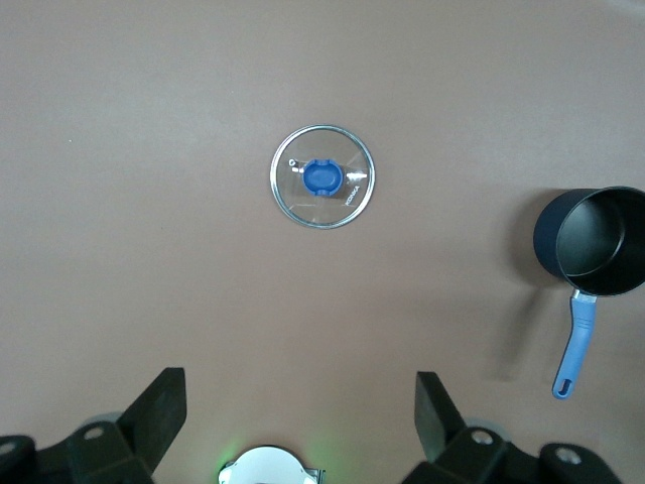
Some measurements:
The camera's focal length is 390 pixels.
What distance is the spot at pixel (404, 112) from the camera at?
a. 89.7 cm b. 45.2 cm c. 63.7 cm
c

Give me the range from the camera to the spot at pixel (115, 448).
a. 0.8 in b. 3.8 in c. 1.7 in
b

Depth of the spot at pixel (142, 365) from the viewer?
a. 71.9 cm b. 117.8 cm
a

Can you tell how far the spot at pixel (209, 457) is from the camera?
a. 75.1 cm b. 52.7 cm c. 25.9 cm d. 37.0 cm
a

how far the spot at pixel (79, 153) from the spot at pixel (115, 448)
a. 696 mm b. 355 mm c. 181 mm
a

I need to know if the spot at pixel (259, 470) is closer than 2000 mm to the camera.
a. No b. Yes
b

